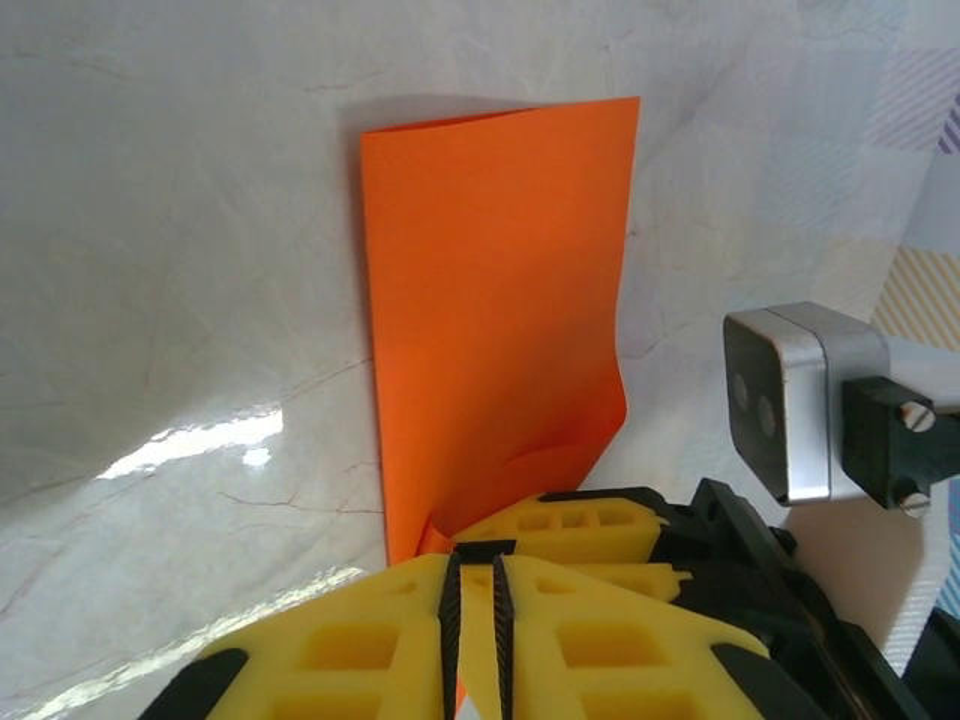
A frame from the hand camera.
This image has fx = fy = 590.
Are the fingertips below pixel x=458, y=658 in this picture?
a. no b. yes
a. no
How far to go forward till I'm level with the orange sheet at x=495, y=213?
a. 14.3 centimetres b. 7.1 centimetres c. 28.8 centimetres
b. 7.1 centimetres
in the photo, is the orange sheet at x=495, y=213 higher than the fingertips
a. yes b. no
a. yes
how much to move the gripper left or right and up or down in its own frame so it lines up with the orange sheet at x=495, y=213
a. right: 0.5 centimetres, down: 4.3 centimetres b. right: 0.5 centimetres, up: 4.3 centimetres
b. right: 0.5 centimetres, up: 4.3 centimetres
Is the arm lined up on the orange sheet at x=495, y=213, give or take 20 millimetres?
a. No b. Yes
a. No
